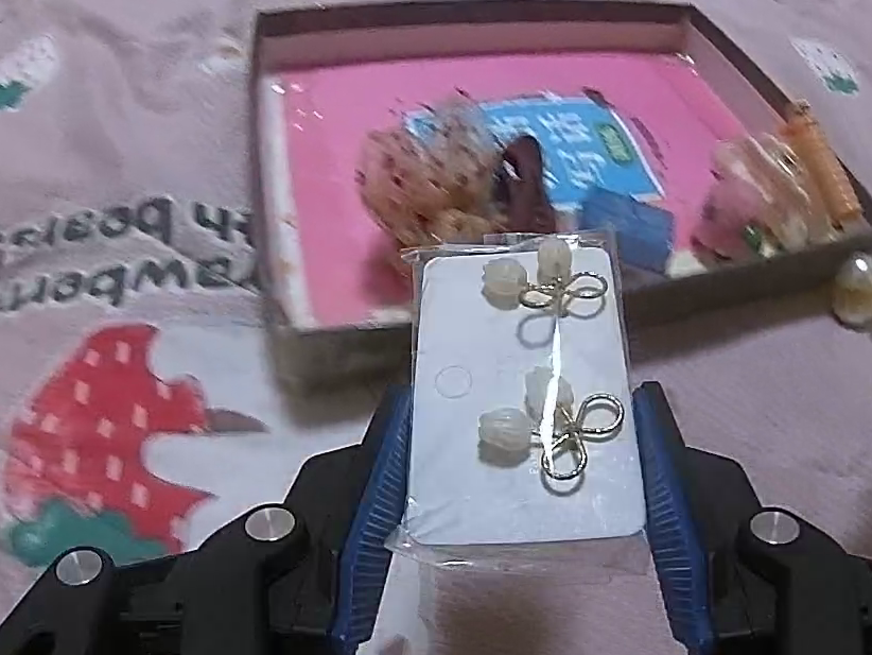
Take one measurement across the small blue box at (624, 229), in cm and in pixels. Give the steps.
Physical size ≈ 4.4 cm
Opposite edges: (578, 214), (673, 246)
Size in pixels = √((673 − 578)² + (246 − 214)²) = 100 px
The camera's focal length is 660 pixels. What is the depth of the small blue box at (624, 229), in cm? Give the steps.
Depth = focal length × physical size / size in pixels = 660 × 4.4 / 100 = 29.0 cm
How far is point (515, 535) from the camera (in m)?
0.10
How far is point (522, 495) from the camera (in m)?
0.10
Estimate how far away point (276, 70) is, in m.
0.36
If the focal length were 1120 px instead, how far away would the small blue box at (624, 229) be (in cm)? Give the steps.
Depth = focal length × physical size / size in pixels = 1120 × 4.4 / 100 = 49.3 cm
